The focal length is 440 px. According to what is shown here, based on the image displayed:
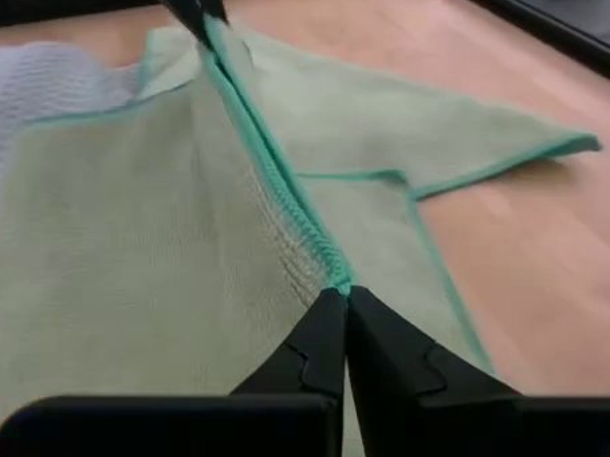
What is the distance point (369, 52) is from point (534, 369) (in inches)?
12.74

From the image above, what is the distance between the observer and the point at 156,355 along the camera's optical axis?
7.51 inches

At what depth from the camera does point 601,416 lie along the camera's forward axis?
0.04 metres

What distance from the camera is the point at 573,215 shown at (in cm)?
27.6

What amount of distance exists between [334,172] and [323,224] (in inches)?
1.97

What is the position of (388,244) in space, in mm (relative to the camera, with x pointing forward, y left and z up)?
(257, -49, -9)

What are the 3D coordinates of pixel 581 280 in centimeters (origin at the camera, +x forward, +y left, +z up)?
(24.1, -15.3, -2.9)

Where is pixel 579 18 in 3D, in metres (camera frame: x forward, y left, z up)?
(2.532, -1.601, 1.227)

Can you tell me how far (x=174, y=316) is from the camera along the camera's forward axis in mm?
203

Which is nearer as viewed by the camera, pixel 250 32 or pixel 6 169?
pixel 6 169

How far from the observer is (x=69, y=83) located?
0.29 meters

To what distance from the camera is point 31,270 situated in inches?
8.48

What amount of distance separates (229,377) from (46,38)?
439mm

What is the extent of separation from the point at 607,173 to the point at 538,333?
0.15m

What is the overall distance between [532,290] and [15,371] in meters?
0.26

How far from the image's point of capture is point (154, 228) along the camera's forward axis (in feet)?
0.76

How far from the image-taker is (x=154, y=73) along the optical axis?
33.7 centimetres

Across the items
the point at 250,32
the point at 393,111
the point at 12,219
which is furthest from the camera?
the point at 250,32

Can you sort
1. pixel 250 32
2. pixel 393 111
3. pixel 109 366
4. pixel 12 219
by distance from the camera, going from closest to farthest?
1. pixel 109 366
2. pixel 12 219
3. pixel 393 111
4. pixel 250 32

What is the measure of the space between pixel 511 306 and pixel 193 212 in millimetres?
176

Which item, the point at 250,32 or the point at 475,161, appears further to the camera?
the point at 250,32

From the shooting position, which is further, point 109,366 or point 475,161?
point 475,161

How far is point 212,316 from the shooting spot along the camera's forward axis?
200mm
